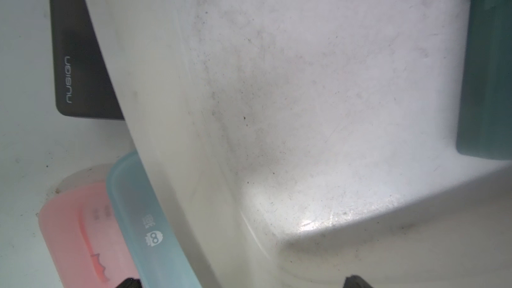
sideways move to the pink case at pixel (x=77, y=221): 12.9 centimetres left
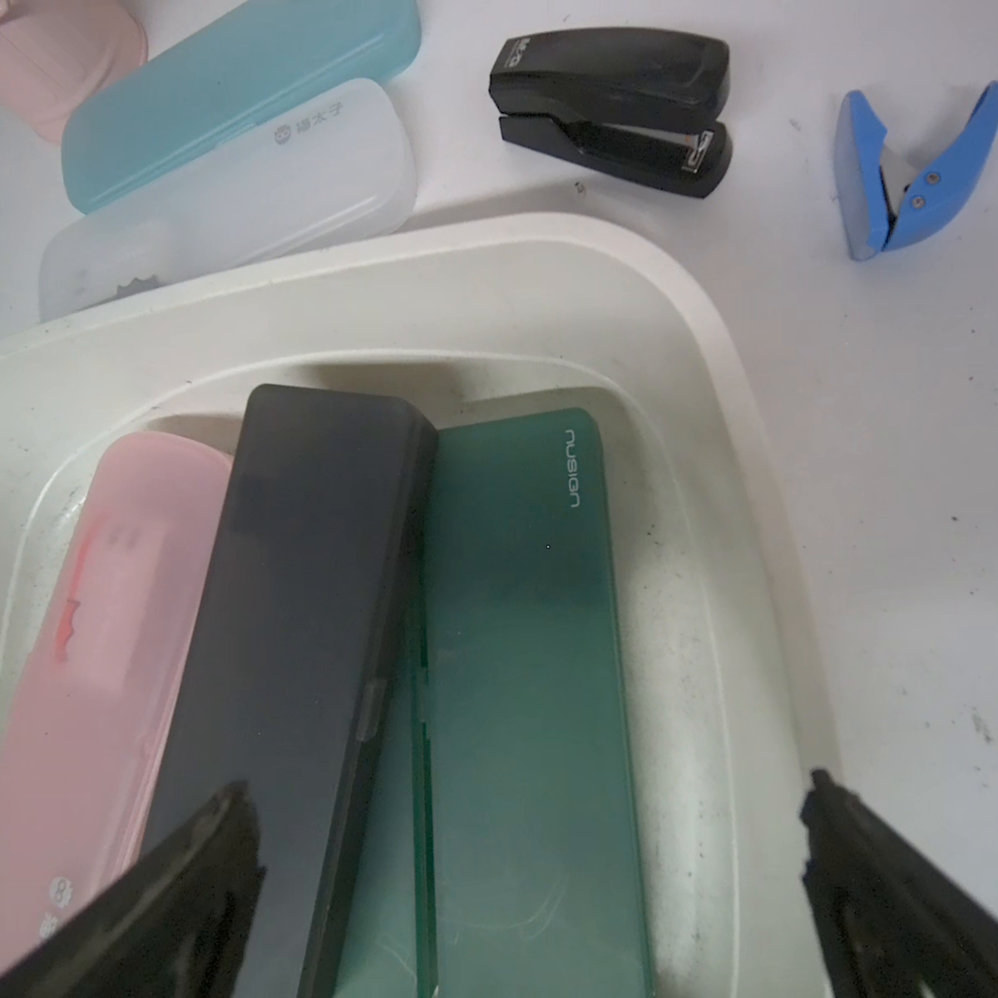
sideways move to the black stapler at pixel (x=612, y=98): 3.5 centimetres right
